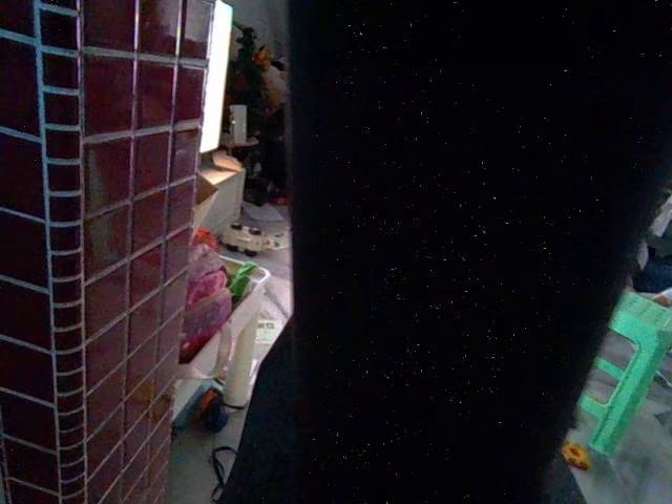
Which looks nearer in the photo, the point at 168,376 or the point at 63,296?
the point at 63,296

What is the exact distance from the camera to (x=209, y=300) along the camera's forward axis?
0.69 metres

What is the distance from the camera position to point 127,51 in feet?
0.84

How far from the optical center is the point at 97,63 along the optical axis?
232 millimetres

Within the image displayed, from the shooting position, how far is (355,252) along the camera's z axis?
0.200 ft

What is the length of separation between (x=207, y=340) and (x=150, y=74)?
516 mm

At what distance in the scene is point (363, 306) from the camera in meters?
0.06

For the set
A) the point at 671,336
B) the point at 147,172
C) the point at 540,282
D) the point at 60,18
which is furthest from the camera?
the point at 671,336

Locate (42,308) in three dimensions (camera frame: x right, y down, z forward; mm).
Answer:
(-185, 40, 270)

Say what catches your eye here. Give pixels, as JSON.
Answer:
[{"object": "dark handle", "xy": [462, 253]}]

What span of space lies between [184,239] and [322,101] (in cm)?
38.3

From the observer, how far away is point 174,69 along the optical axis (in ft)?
1.02

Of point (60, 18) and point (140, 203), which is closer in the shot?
point (60, 18)

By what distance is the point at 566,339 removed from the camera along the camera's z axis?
0.06 m

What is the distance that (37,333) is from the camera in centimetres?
27.8

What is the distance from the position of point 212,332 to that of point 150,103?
0.49 m

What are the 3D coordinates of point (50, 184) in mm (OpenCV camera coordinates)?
(-158, -34, 237)

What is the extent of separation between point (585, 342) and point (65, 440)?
0.38m
